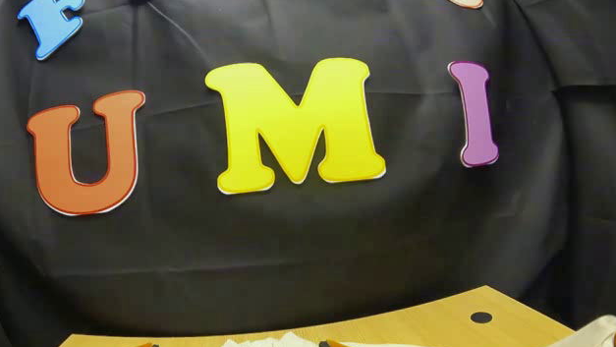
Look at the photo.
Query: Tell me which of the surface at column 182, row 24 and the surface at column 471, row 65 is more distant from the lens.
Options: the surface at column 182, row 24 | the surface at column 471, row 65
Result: the surface at column 471, row 65
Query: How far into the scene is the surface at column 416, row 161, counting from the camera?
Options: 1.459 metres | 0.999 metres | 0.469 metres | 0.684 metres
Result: 0.684 metres
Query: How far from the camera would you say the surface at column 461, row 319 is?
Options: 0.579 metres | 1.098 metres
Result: 0.579 metres
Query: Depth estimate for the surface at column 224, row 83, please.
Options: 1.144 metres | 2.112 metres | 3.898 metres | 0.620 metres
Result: 0.620 metres
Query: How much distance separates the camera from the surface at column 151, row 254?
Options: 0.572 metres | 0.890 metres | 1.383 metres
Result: 0.572 metres
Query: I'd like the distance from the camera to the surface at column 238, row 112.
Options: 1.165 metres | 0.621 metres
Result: 0.621 metres
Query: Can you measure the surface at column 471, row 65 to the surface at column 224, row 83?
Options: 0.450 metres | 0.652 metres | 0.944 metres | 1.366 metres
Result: 0.652 metres
